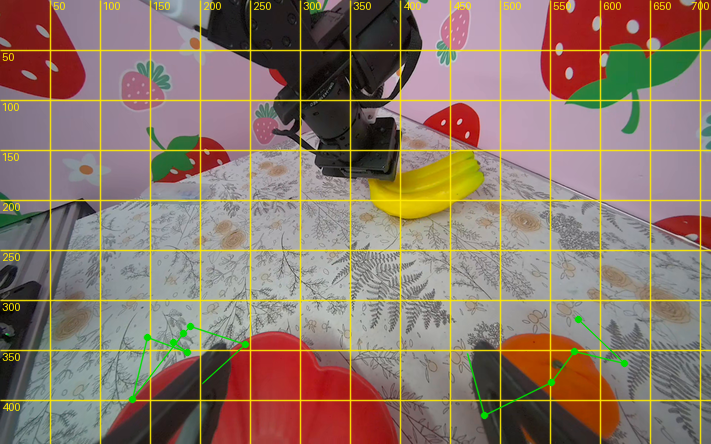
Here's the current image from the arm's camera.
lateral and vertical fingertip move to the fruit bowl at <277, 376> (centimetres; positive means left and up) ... +6.2, -12.6
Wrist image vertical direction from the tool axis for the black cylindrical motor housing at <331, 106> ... up
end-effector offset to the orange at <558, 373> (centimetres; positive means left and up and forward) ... -14.5, -8.2, +4.5
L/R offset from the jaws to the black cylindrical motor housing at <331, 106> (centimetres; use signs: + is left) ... +1.4
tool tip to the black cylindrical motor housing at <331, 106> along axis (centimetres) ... 17.8
